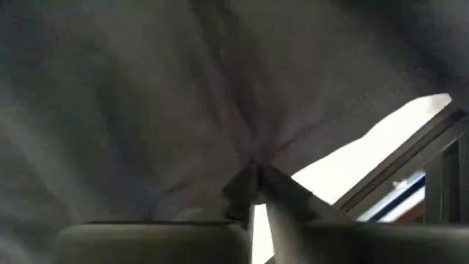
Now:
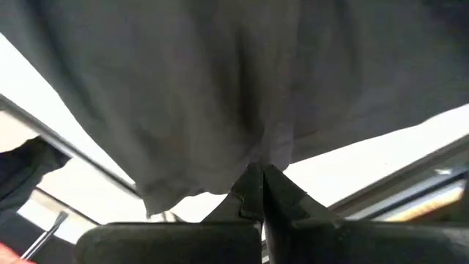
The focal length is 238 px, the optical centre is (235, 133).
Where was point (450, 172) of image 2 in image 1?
[405, 185]
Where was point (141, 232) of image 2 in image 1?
on the gripper
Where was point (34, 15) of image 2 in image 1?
out of view
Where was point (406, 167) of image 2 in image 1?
[360, 184]
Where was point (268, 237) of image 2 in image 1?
on the gripper
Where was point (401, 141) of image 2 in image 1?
[348, 158]
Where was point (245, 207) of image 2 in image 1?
on the gripper
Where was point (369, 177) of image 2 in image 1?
hidden
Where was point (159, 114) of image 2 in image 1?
[41, 195]
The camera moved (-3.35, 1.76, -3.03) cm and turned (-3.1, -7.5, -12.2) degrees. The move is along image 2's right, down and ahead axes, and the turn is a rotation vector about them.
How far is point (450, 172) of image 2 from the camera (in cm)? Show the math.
Match in image 1: (405, 185)
Lens distortion: small
Corrected for the turn = (405, 185) rotated by (3.1, 7.5, 12.2) degrees = (438, 218)
Parallax in y = 218 - 172 = 46 px
Pixels from centre = 218 - 133 = 85 px
Depth = (focal length * move down - pixels from centre * move ahead) / parallax = (238 * 1.76 - 85 * (-3.03)) / 46 = (418.88 - (-257.55)) / 46 = 676.43 / 46 = 14.7 cm
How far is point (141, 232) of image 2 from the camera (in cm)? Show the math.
Match in image 1: it moves with the camera, so can't triangulate
Depth by eye: about 3.4 cm
